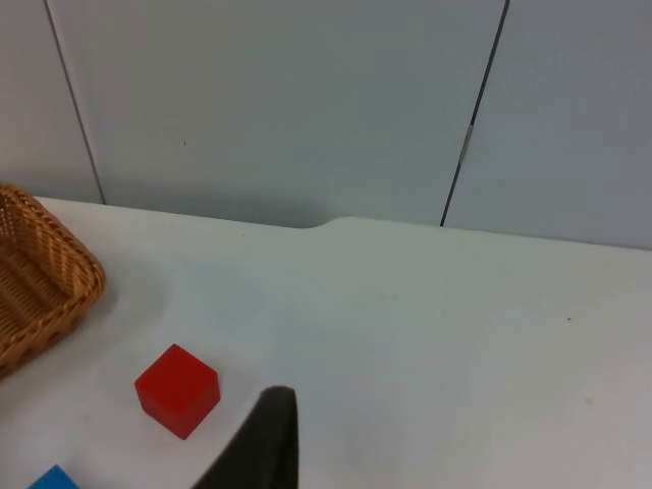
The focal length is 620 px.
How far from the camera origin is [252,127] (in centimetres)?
63.7

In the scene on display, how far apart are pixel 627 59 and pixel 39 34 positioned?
0.521m

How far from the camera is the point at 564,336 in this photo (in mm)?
626

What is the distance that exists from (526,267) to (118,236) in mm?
449

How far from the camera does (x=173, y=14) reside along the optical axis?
54.7cm

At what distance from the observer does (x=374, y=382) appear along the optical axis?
0.578 meters

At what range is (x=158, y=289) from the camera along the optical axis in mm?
639

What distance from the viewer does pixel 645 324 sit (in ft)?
2.109

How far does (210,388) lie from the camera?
1.712 feet

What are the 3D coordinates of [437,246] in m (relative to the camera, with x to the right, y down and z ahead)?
(0.128, -0.018, 0.703)

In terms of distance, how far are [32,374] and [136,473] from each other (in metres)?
0.142

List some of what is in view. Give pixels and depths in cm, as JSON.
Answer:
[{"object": "grey partition wall", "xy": [275, 103], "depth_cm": 60.9}, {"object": "red cube", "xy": [178, 390], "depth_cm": 50.8}]

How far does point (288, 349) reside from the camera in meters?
0.597

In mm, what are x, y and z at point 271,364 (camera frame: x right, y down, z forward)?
(-50, 96, 586)

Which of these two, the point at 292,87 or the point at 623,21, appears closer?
the point at 623,21

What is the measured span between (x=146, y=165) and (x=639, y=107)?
502mm

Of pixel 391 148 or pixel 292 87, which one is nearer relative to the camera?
pixel 292 87
